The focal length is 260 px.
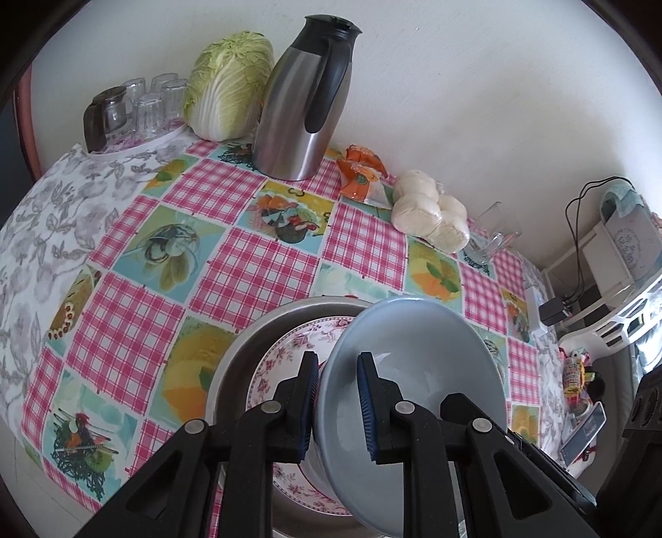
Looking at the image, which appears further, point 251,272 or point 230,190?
point 230,190

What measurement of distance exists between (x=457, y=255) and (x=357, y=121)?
34.3 centimetres

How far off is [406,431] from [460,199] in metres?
0.626

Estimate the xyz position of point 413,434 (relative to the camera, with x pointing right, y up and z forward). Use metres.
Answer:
(0.024, -0.043, 0.065)

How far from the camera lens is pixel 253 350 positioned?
19.2 centimetres

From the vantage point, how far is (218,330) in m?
0.239

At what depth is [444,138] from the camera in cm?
43.5

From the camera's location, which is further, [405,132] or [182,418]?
[405,132]

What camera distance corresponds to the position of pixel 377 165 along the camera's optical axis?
1.421ft

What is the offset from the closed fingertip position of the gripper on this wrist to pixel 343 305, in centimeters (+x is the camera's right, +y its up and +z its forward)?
(0.8, 2.2, 10.8)

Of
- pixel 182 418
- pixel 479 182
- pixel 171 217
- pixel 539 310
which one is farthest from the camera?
pixel 479 182

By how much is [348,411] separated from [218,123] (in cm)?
43.6

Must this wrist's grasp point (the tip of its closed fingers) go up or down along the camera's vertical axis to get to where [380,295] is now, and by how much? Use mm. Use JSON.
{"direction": "up", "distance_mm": 29}

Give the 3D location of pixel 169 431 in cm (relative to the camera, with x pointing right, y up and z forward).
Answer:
(-15.5, -12.9, 17.3)

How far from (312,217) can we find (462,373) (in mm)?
292

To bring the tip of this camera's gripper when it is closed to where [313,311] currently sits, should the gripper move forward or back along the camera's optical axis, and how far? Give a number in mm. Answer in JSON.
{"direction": "forward", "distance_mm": 96}

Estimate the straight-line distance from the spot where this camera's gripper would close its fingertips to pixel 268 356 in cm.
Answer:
8.4

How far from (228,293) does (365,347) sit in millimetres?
192

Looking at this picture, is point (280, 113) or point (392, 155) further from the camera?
point (392, 155)

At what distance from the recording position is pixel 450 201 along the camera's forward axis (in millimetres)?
399

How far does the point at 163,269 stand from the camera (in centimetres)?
24.3

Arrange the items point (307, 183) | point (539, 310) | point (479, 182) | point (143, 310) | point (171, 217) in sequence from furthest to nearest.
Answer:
point (479, 182) > point (539, 310) > point (307, 183) > point (171, 217) > point (143, 310)

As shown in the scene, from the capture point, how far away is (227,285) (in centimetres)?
26.5

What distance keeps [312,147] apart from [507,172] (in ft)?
1.506

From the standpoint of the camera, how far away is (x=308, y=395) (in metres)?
0.089

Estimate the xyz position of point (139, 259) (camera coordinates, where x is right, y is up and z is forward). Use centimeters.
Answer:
(-23.3, 3.9, 23.5)

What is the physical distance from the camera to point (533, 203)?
0.488 metres
